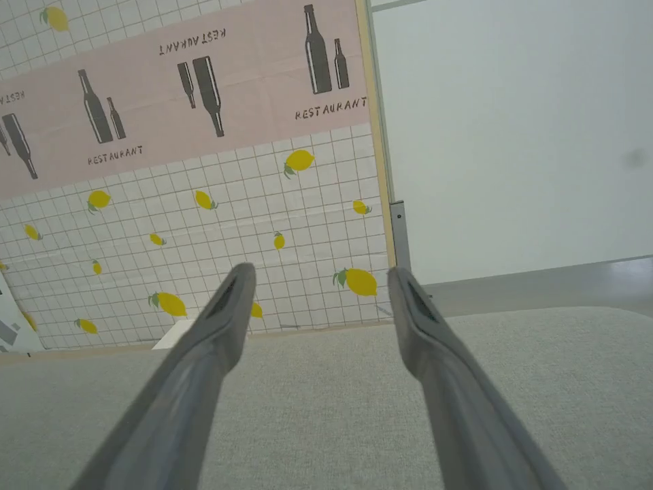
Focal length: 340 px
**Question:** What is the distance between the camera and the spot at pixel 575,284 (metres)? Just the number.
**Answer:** 1.067

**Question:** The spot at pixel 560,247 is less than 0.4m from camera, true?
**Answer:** No

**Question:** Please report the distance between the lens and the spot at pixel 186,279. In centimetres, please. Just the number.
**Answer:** 98.1

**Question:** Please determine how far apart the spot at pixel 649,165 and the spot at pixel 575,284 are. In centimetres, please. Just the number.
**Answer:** 38.5

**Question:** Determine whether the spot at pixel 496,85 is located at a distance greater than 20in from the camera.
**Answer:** Yes

